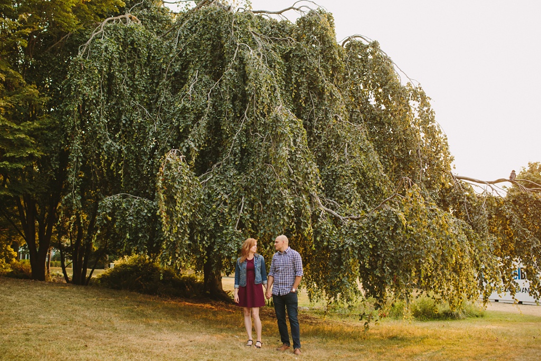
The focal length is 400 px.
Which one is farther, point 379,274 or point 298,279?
point 379,274

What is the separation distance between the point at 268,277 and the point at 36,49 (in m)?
7.21

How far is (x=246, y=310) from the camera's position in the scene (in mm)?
5155

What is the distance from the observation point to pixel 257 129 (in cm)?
680

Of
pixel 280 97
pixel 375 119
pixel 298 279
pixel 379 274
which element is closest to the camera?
pixel 298 279

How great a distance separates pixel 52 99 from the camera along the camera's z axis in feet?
25.7

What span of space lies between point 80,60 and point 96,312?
430 cm

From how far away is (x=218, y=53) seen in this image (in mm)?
7860

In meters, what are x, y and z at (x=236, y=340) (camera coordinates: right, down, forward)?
(-0.46, 2.17, 5.42)

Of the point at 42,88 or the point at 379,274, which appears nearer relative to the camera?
the point at 379,274

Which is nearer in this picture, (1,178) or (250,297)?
(250,297)

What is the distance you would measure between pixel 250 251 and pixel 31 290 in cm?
465

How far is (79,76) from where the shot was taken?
685 centimetres

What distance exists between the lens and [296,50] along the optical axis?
313 inches

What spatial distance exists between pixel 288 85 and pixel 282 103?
137 cm

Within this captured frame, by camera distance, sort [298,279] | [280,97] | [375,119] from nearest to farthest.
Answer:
[298,279]
[280,97]
[375,119]

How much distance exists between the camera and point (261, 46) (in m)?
7.49

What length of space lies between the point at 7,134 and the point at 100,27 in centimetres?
264

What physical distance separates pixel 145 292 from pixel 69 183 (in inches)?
166

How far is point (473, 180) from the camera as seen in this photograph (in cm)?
806

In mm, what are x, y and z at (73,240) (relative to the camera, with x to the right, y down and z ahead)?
(-5670, 1715, 11345)

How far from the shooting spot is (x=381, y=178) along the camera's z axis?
7.25 metres

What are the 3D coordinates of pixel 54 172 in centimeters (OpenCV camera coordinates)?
(-412, -16, 747)
